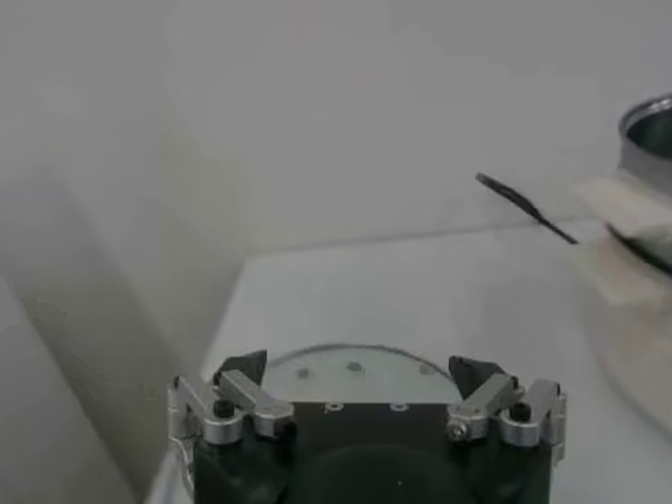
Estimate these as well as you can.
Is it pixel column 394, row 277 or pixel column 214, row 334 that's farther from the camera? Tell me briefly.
The farther one is pixel column 214, row 334.
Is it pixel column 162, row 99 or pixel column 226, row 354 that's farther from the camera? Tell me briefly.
The farther one is pixel column 162, row 99.
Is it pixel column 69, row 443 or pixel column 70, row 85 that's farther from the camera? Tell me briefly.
The farther one is pixel column 69, row 443.
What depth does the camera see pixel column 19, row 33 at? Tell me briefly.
Looks like 55.4 centimeters.
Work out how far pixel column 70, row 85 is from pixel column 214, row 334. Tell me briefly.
It comes to 43.6 centimeters.
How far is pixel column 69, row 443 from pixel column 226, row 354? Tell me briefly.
That's roughly 37.0 centimeters.
